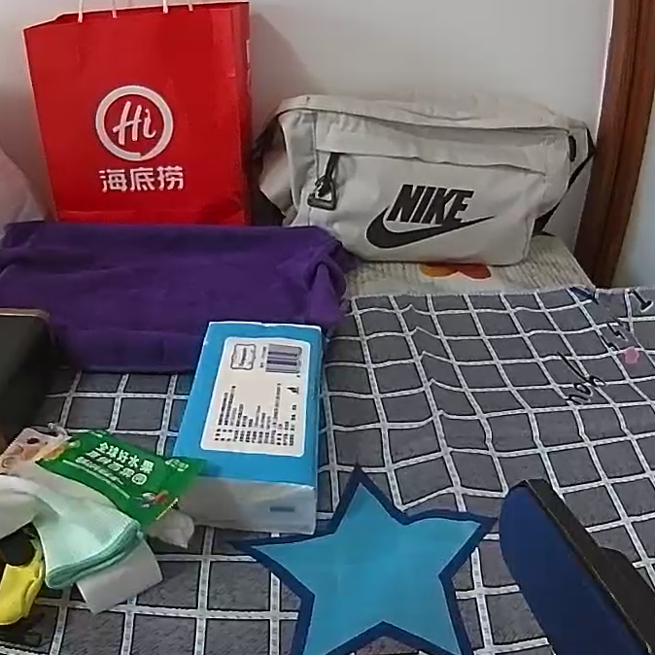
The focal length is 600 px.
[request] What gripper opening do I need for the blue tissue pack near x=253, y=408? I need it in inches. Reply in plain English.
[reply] To grasp the blue tissue pack near x=253, y=408, the gripper must open about 3.5 in.
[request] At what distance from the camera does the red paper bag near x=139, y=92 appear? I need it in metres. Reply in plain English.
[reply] Looking through the camera, the red paper bag near x=139, y=92 is about 0.598 m away.
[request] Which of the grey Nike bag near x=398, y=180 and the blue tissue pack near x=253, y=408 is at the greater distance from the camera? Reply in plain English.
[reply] For the grey Nike bag near x=398, y=180 versus the blue tissue pack near x=253, y=408, the deeper object is the grey Nike bag.
